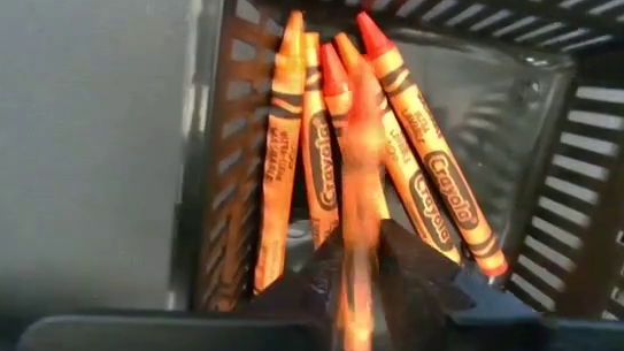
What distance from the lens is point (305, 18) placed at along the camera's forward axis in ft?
0.318

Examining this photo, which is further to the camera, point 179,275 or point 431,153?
point 431,153

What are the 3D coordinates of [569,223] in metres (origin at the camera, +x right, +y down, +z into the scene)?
(0.073, 0.014, 0.105)

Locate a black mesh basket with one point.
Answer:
[587,135]

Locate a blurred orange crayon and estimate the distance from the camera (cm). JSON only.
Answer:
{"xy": [354, 192], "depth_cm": 9.3}

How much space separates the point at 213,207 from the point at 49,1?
0.078 m

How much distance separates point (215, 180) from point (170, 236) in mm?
68

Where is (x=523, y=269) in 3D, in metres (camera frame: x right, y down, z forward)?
(0.068, 0.030, 0.119)

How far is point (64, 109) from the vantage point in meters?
0.105

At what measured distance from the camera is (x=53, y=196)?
0.373ft

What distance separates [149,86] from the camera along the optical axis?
10.5 cm

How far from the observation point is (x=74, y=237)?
11.9 cm

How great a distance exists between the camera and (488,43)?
10.3 cm

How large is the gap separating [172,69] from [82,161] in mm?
40

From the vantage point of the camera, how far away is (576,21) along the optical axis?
0.269 ft

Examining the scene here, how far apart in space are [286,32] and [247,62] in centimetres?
2.6

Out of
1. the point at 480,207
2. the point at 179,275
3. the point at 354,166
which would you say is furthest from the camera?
the point at 480,207

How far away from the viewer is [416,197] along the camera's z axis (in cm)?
10.5

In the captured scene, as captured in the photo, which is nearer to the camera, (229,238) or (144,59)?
(229,238)
